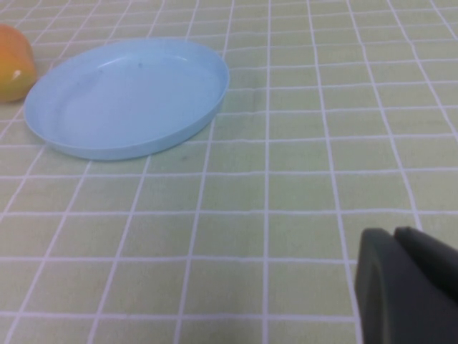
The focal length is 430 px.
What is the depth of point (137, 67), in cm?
48.6
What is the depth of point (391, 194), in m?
0.31
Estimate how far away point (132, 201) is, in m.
0.33
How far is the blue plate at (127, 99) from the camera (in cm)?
39.9
